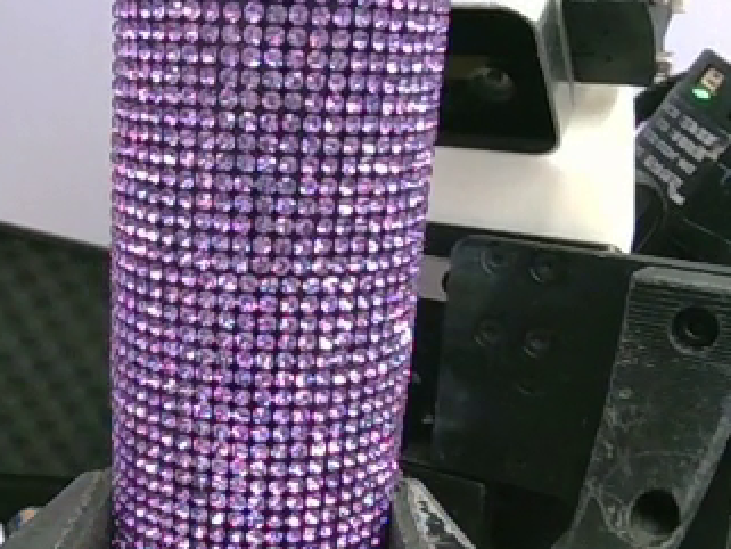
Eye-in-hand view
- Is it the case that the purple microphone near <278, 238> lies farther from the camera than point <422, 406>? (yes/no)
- No
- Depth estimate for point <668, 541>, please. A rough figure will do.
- Roughly 0.16 m
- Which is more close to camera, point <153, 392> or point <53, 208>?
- Point <153, 392>
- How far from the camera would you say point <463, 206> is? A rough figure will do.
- Roughly 0.21 m
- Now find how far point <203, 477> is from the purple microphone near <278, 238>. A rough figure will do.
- Roughly 0.03 m
